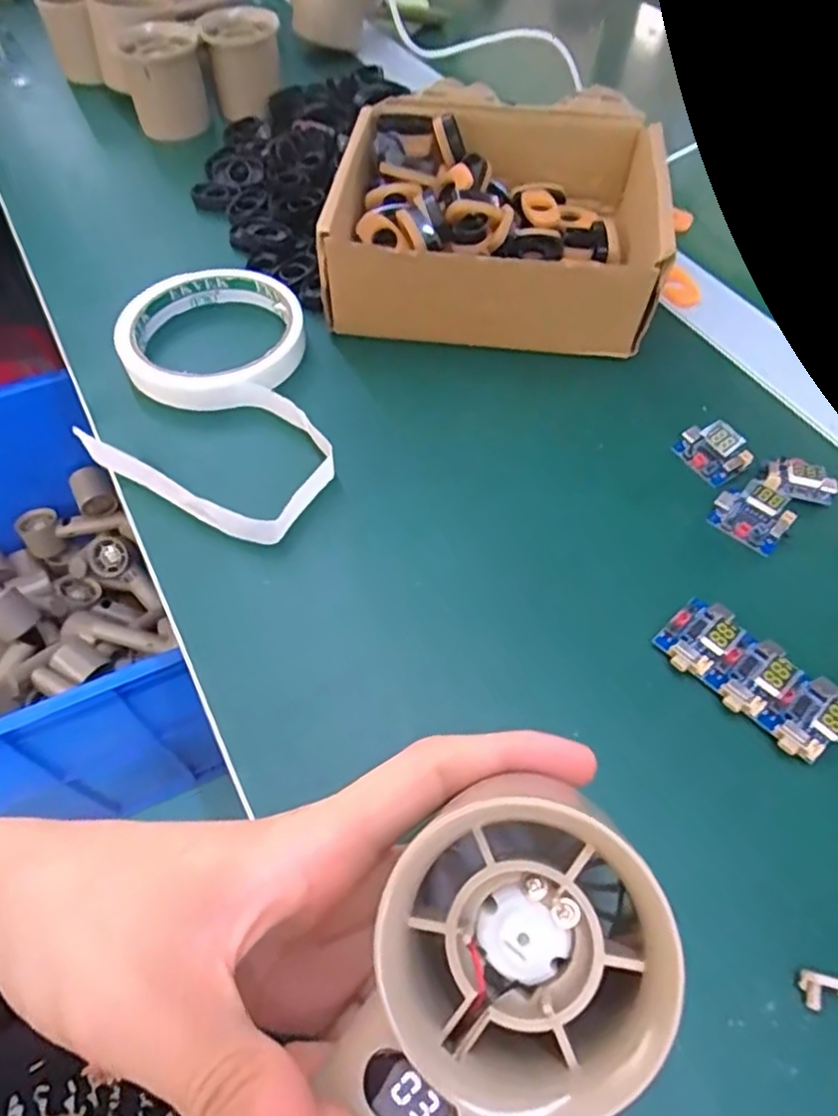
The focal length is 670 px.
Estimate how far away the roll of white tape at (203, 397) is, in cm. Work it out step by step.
Edge pixels: (233, 268), (233, 539)
Physical span ≈ 13.0 cm
Span in pixels = 539 − 268 = 271 px
Distance = focal length × physical span ÷ span in pixels = 670 × 13.0 ÷ 271 = 32.1 cm
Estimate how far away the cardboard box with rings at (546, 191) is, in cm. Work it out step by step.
Edge pixels: (316, 223), (675, 223)
Physical span ≈ 19.7 cm
Span in pixels = 675 − 316 = 359 px
Distance = focal length × physical span ÷ span in pixels = 670 × 19.7 ÷ 359 = 36.8 cm
